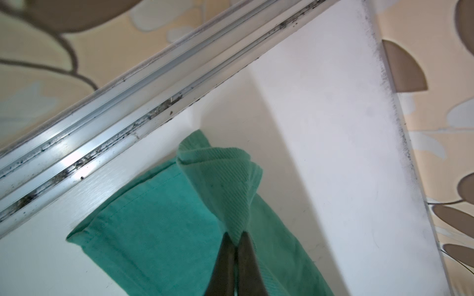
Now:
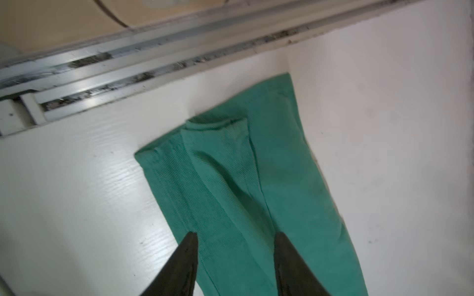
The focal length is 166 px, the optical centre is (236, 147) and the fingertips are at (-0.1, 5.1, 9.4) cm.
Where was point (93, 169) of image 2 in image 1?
out of view
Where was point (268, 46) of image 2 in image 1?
[150, 126]
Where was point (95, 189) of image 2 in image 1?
out of view
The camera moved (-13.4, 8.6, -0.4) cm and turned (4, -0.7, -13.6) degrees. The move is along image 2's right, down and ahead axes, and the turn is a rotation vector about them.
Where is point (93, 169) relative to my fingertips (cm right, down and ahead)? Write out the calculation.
Same point in image 1: out of view, so can't triangulate
Depth ≈ 16.7 cm
Right of the camera ≈ -14.5 cm
Down from the camera ≈ 2.1 cm
From the fingertips = (right, down, depth) − fingertips = (-14.5, 2.1, 16.7) − (-0.1, 5.1, 9.4) = (-14.4, -3.0, 7.3) cm
Would the fingertips close on that exact spot? no
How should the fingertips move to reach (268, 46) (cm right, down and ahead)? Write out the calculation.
Same point in image 1: (150, 126)
Lens distortion: small
With the camera's turn undone = (150, 126) rotated by (-4, 0.7, 13.6) degrees = (159, 119)
Shift in x = 159 − 268 = -109 px
Pixels from centre = 159 − 236 = -77 px
Depth = (focal length × move right − pixels from centre × move ahead) ÷ shift = (166 × (-13.4) − (-77) × (-0.4)) ÷ (-109) = (-2224.4 − 30.8) ÷ (-109) = -2255.2 ÷ (-109) = 20.7 cm
Right of the camera ≈ 4.0 cm
Down from the camera ≈ -11.9 cm
From the fingertips = (right, down, depth) − fingertips = (4.0, -11.9, 20.7) − (-0.1, 5.1, 9.4) = (4.1, -17.0, 11.3) cm
Would the fingertips close on that exact spot? no
